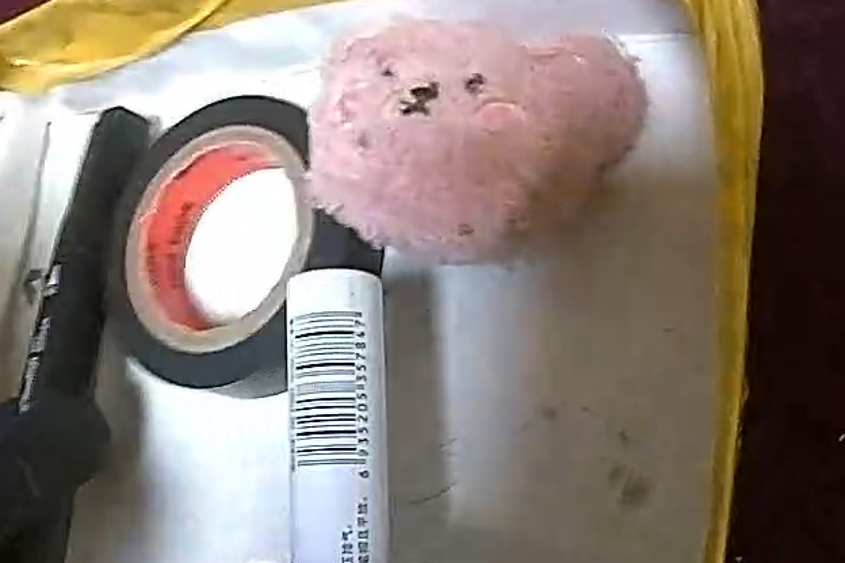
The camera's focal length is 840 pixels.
Q1. Is it accurate to tell a viewer of this photo that the black marker near column 72, row 303 sits on the right side of the black tape roll? Answer in JSON.
A1. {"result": "no"}

Q2. Swinging the camera right or left: which one points it more at the black marker near column 72, row 303? Answer in JSON.
A2. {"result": "left"}

Q3. Viewed upside down, would the white marker near column 335, row 310 look lower in the photo than the black tape roll? Answer in JSON.
A3. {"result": "no"}

Q4. An arrow drawn on the photo from the pink plush toy to the black tape roll points which way horizontally, left or right? Answer in JSON.
A4. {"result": "left"}

Q5. Suppose the picture is drawn on a screen starting at its bottom row. Which shows up first, the black marker near column 72, row 303 or the pink plush toy? Answer in JSON.
A5. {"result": "the black marker"}

